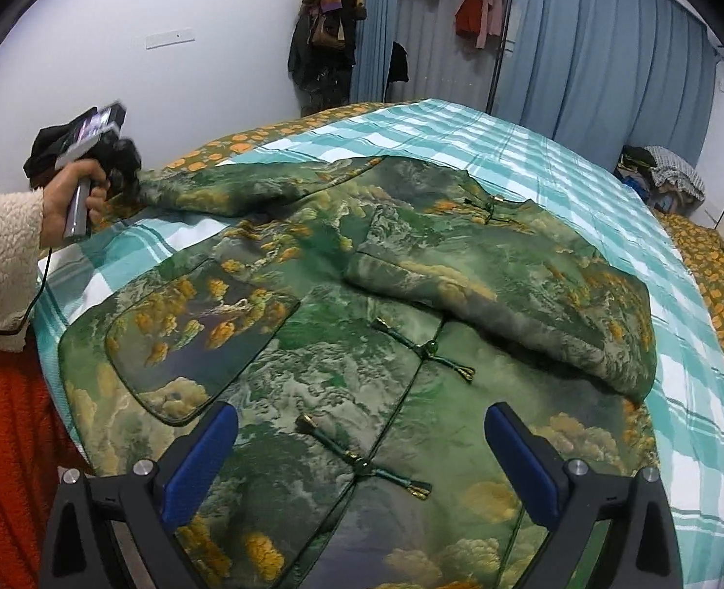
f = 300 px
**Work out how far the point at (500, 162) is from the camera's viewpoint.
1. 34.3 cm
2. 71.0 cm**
2.

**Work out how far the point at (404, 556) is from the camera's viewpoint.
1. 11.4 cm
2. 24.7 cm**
1.

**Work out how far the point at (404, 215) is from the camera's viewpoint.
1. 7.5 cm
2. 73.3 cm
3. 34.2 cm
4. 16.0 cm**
3.

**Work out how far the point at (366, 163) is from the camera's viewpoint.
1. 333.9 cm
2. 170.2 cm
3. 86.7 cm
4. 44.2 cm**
4.

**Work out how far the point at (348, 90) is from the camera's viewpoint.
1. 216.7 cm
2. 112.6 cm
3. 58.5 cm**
1.

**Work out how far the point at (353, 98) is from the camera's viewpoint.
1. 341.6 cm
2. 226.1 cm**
2.

